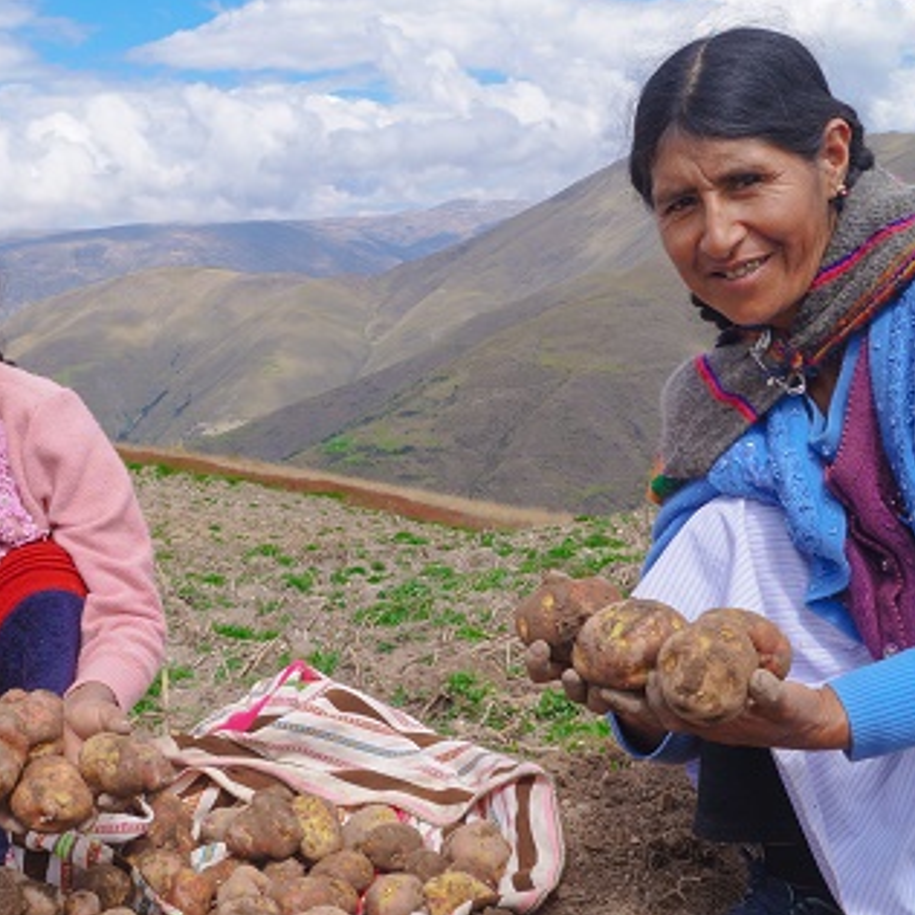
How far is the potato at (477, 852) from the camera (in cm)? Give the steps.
Endpoints: (446, 836), (509, 862)
True size ~ 6.9 cm
Size in pixels = sqrt((509 - 446)**2 + (862 - 836)**2) = 68 px
Focal length ~ 1540 px
Depth = focal length * true size / size in pixels = 1540 * 6.9 / 68 = 156.3 cm
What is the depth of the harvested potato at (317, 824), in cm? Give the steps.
Endpoints: (305, 794), (317, 862)
True size ~ 6.9 cm
Size in pixels = sqrt((317 - 305)**2 + (862 - 794)**2) = 69 px
Depth = focal length * true size / size in pixels = 1540 * 6.9 / 69 = 154.0 cm
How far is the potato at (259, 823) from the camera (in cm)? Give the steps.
Endpoints: (225, 832), (302, 831)
True size ~ 7.8 cm
Size in pixels = sqrt((302 - 225)**2 + (832 - 831)**2) = 77 px
Depth = focal length * true size / size in pixels = 1540 * 7.8 / 77 = 156.0 cm
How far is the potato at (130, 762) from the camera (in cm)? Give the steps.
Endpoints: (77, 768), (172, 768)
True size ~ 9.0 cm
Size in pixels = 172 - 77 = 95 px
Depth = focal length * true size / size in pixels = 1540 * 9.0 / 95 = 145.9 cm
